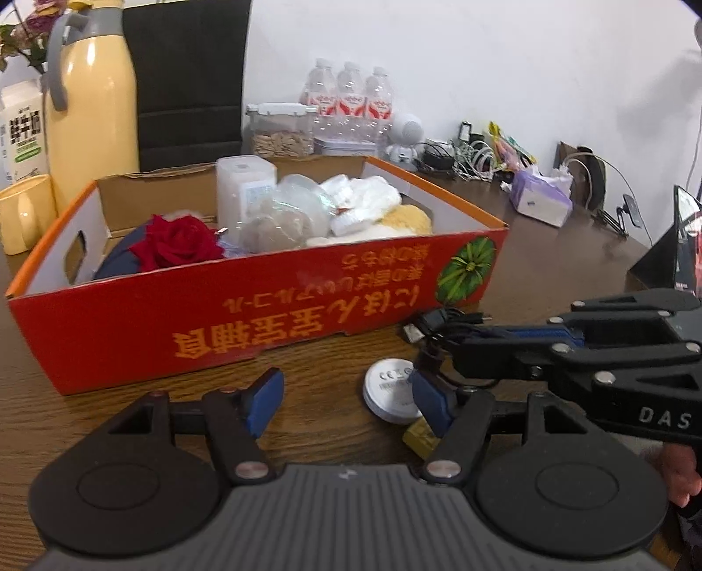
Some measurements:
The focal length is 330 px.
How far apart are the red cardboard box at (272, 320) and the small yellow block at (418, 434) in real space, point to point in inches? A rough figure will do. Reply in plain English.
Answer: Straight-line distance, the red cardboard box at (272, 320) to the small yellow block at (418, 434): 4in.
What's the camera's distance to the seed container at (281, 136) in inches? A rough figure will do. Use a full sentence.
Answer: From the lens, the seed container at (281, 136) is about 20in away.
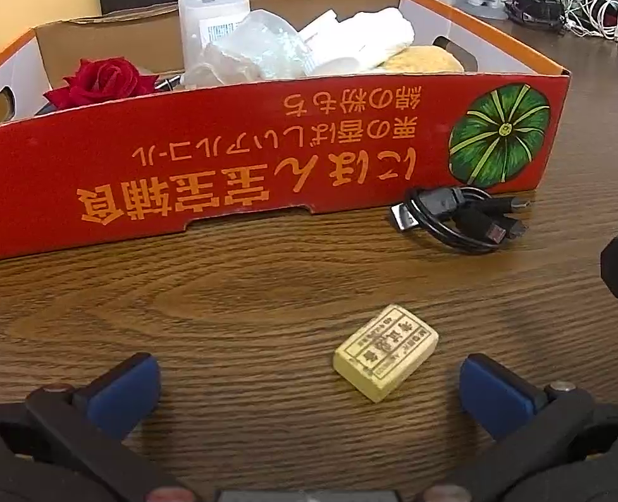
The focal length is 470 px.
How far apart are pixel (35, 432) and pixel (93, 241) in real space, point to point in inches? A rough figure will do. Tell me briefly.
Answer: Straight-line distance, pixel (35, 432) to pixel (93, 241): 6in.
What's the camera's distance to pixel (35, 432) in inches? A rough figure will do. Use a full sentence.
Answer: From the lens, pixel (35, 432) is about 3in away.
